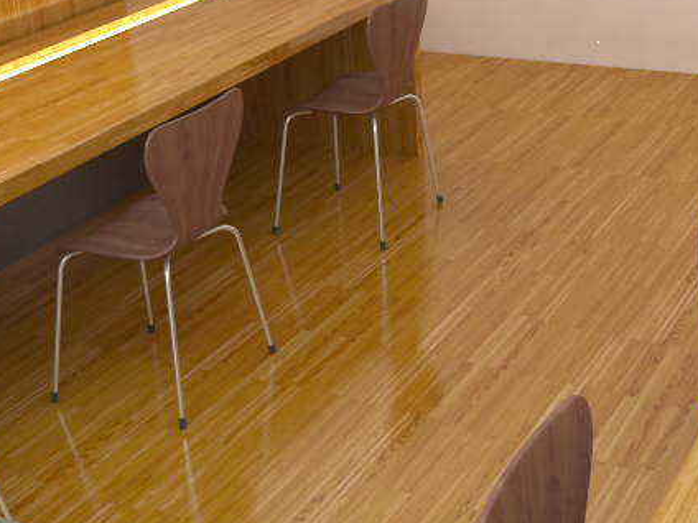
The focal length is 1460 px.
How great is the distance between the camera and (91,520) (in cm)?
299

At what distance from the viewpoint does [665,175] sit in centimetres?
471

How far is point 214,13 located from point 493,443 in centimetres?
184

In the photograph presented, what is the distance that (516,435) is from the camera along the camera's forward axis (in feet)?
10.5

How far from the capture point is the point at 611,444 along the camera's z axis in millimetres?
3144

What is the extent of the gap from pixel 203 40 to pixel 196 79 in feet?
1.34

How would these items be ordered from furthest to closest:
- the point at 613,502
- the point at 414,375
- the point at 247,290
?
1. the point at 247,290
2. the point at 414,375
3. the point at 613,502

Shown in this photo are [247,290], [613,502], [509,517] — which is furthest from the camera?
[247,290]

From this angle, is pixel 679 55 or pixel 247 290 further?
pixel 679 55

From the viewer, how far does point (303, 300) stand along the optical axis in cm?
395

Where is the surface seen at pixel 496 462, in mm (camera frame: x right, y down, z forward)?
(316, 433, 3102)

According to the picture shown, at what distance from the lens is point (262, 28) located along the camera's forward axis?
4.25 meters

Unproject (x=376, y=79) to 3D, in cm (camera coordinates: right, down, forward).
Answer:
(8, -55, 449)

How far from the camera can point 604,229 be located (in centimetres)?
430

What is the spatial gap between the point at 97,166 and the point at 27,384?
1.19 meters

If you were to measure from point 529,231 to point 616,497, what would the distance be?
149 cm

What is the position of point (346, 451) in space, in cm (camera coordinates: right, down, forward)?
(-1, 42, 319)

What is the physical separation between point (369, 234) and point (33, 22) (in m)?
1.15

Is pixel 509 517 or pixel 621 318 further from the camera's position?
pixel 621 318

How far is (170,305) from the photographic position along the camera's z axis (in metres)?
3.27

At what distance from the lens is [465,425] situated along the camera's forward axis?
326cm

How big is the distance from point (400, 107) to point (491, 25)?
1308 millimetres

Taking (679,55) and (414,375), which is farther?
(679,55)
